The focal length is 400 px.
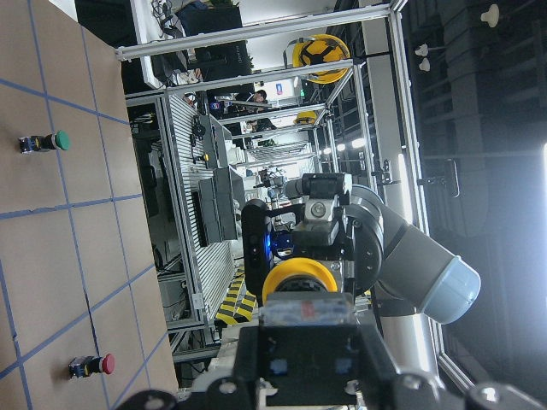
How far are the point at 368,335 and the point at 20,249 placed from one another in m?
0.73

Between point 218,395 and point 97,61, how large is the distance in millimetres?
1229

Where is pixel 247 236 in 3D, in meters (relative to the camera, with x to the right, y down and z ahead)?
(-0.026, 0.028, 0.347)

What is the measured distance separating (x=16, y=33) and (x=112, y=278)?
23.36 inches

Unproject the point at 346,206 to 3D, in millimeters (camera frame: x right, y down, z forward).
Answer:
(58, 2, 332)

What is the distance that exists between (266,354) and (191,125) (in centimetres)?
199.5

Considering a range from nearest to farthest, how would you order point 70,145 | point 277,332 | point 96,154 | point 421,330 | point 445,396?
1. point 445,396
2. point 277,332
3. point 421,330
4. point 70,145
5. point 96,154

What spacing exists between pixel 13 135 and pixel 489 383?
832 millimetres

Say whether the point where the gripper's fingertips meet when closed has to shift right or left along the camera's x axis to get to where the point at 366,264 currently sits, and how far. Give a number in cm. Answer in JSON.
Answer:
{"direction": "right", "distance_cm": 5.7}

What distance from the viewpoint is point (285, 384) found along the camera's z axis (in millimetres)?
142

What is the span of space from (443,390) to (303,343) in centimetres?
4.7

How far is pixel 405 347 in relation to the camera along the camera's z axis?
20.92 inches

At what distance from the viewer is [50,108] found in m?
0.86

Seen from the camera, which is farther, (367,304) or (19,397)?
(19,397)

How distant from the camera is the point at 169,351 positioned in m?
1.39

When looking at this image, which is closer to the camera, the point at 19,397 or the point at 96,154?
the point at 19,397

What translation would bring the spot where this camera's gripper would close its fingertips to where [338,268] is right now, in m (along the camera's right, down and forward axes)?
(0.029, -0.016, 0.103)

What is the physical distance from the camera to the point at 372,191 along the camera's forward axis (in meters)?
0.47

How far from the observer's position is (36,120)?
79.6 centimetres

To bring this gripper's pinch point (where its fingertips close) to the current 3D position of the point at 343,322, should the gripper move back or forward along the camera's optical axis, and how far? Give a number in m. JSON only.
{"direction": "back", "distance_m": 0.020}

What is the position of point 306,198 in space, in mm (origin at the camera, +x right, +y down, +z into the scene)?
(19, -4, 260)

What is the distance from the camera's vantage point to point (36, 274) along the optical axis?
0.73 meters

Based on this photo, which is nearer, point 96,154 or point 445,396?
point 445,396

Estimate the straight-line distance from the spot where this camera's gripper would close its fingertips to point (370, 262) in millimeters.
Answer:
156

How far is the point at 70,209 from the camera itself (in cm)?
87.6

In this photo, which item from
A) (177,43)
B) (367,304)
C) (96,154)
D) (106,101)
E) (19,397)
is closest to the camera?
(367,304)

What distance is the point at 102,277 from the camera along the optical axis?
0.98 m
